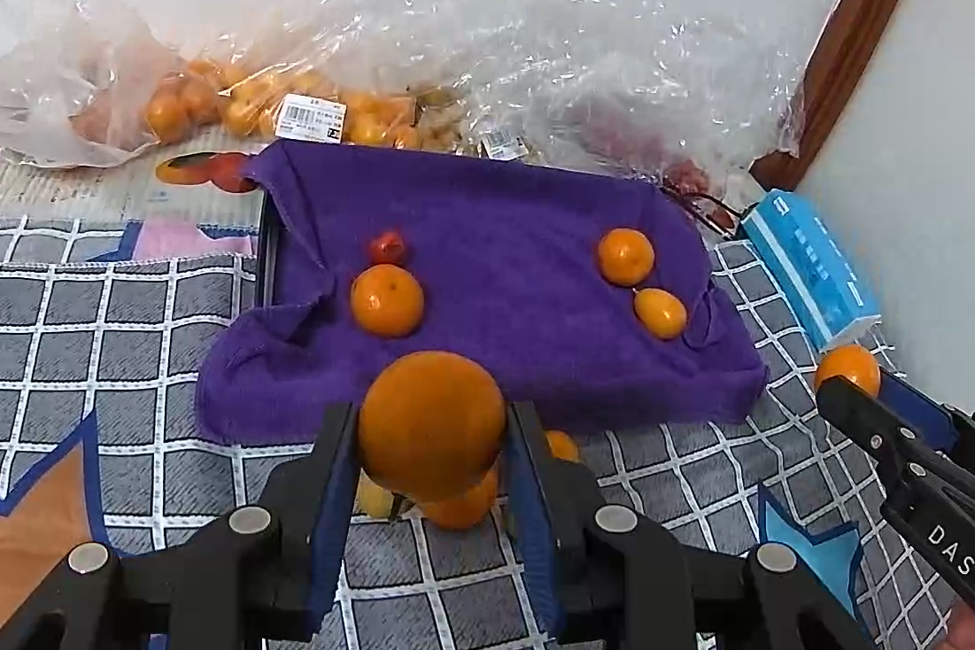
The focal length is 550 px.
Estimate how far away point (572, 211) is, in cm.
43.3
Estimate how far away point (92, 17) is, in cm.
25.2
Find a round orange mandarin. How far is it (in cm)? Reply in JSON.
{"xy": [431, 426], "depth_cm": 10.4}
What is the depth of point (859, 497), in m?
0.295
